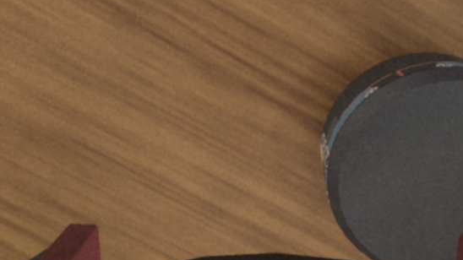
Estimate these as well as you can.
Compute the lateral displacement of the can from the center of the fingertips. Right by 55mm
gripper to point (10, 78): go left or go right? Left
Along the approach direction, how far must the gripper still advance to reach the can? 50mm
